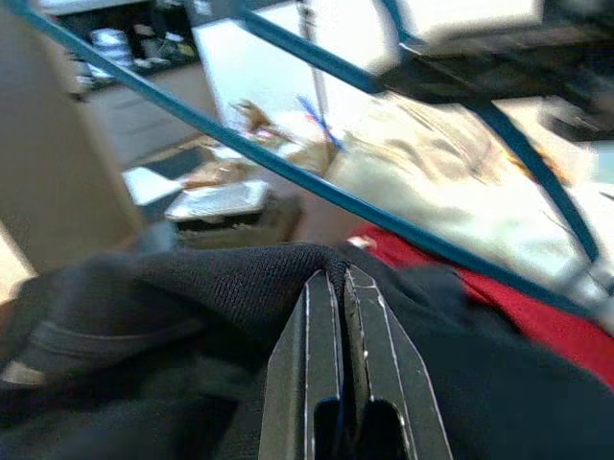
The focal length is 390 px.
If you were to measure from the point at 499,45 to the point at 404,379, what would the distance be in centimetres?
13.2

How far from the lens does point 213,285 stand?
99 mm

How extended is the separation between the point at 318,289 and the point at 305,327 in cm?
1.3

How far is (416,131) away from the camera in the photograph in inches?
15.63

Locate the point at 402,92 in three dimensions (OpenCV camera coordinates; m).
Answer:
(0.038, -0.056, 0.161)

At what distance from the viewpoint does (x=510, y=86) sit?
14.9cm

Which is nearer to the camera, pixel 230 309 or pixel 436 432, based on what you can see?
pixel 436 432

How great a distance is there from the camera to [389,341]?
2.88 inches

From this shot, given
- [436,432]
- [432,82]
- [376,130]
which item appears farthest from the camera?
[376,130]

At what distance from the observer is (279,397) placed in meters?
0.065

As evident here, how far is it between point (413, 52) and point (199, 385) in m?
0.142

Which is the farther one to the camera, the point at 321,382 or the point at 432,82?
the point at 432,82

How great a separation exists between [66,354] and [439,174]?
332 millimetres

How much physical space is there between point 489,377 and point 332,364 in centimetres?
5.3

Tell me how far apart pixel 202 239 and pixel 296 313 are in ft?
1.743

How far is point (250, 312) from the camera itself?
99mm

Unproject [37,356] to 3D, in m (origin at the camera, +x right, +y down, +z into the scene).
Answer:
(-0.081, 0.039, 0.117)

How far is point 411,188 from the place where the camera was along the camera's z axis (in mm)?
360

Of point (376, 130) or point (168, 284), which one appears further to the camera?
point (376, 130)

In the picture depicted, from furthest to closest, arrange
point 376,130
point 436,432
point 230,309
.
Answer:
point 376,130, point 230,309, point 436,432

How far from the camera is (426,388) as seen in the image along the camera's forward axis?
0.214 ft

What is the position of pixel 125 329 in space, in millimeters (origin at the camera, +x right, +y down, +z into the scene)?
(-54, 30, 115)

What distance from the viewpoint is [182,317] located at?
0.116m
